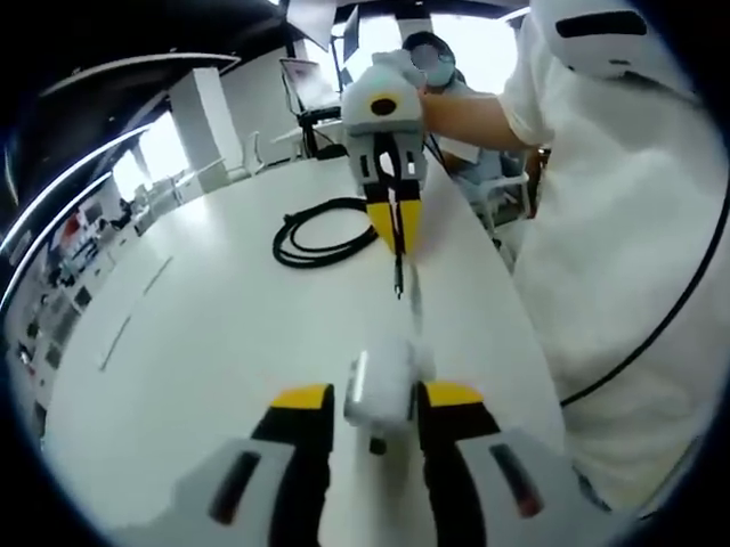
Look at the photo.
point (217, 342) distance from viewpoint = 20 cm
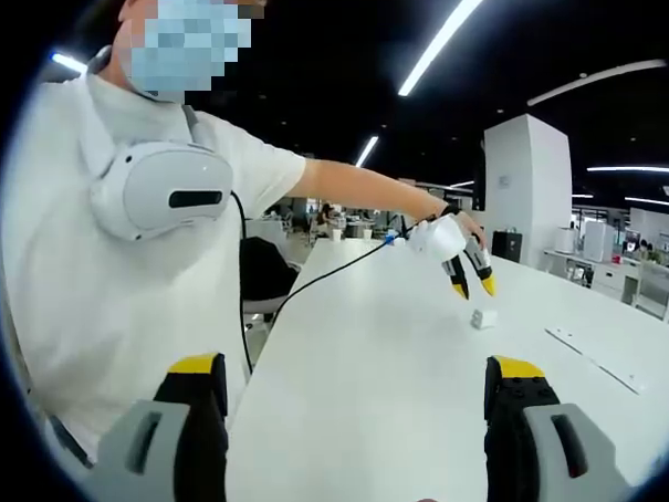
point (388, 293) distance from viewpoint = 62 cm
